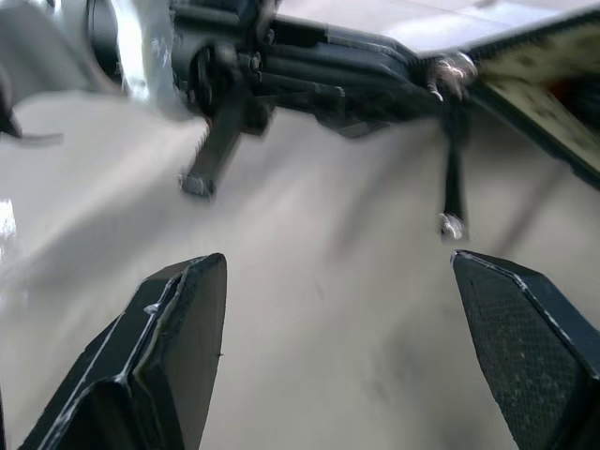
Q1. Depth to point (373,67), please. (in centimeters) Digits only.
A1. 12.7

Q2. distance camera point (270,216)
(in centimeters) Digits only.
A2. 20.9

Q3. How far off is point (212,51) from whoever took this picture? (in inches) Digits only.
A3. 5.3

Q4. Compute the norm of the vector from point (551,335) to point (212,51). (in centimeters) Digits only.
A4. 13.3

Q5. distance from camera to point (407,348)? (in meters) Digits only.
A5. 0.137

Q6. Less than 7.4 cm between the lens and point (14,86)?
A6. no

